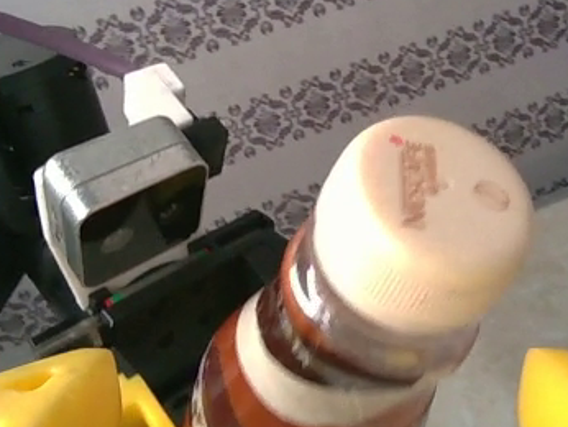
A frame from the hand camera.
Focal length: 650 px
[request] How much should the claw move across and up or down to aim at the cap at (424,206)?
[reply] Move 1.5cm right and 2.2cm up.
[request] How far past the fingertips, in the pointing direction, is the cap at (424,206)?
[reply] 1.2cm from the fingertips.
